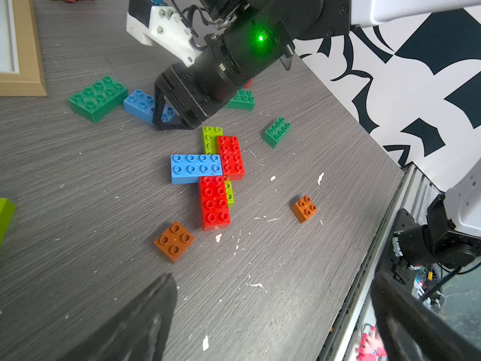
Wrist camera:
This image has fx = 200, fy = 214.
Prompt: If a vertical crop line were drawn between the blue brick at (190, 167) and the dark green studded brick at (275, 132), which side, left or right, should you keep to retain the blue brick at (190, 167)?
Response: left

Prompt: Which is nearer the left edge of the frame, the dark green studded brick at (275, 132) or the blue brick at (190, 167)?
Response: the blue brick

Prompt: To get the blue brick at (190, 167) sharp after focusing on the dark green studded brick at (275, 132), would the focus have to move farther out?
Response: no

